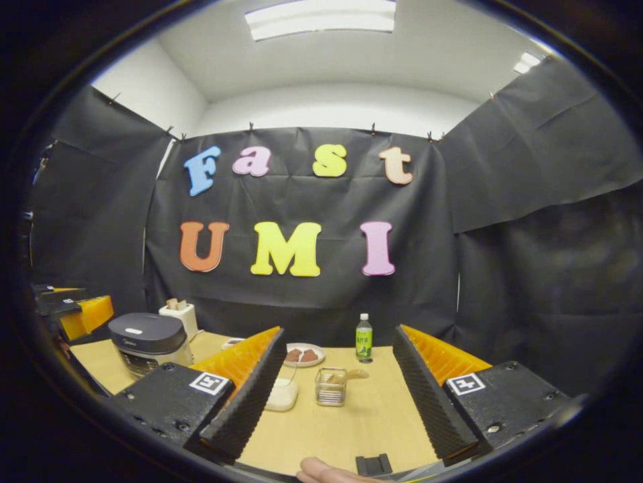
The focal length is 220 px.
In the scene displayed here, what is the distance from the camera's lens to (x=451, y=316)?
938 millimetres

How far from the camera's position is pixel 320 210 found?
1.117m

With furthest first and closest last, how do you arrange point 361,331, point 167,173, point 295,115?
point 295,115 → point 167,173 → point 361,331

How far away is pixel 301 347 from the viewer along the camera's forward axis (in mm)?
803

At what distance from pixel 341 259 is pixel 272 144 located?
0.882 meters

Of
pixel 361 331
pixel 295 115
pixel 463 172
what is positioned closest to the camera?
pixel 361 331

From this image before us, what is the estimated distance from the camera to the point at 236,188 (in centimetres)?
112.6

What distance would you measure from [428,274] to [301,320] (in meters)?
0.692

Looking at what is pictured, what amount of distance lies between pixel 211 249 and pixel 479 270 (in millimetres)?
1366

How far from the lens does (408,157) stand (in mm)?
1141

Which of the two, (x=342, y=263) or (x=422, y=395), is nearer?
(x=422, y=395)

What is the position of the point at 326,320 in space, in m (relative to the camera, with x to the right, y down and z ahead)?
(0.019, 0.435, 0.984)

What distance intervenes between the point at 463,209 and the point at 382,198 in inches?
17.63

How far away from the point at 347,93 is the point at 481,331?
242.5cm

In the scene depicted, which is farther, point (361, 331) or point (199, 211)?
point (199, 211)

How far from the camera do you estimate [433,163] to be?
1.117m

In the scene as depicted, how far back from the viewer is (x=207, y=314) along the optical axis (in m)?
0.973

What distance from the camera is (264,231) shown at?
1.088 meters

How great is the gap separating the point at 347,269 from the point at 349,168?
2.092 ft

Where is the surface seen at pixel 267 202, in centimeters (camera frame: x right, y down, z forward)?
(-29.0, -23.7, 111.6)

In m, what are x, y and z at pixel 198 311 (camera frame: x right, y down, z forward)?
(-0.672, 0.418, 0.972)

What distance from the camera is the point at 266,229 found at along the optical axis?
1.091 meters

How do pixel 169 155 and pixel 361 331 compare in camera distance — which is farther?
pixel 169 155
